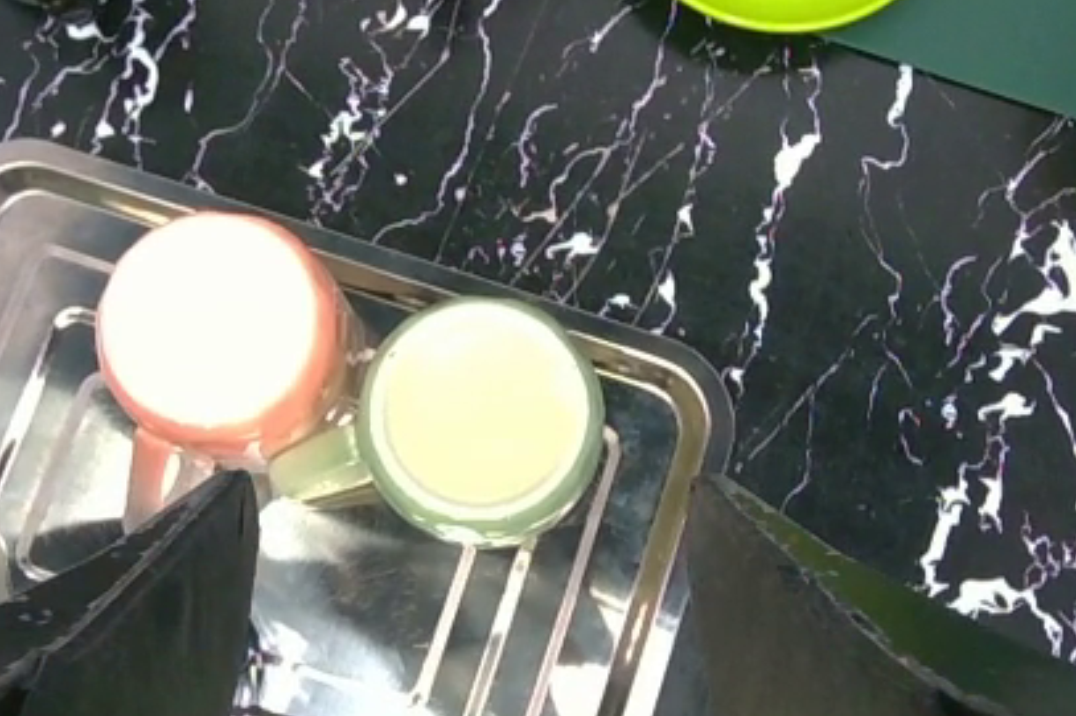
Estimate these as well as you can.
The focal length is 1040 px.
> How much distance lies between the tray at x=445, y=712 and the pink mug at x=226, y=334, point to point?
0.174 metres.
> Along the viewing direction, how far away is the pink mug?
0.342 metres.
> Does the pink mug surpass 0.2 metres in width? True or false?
False.
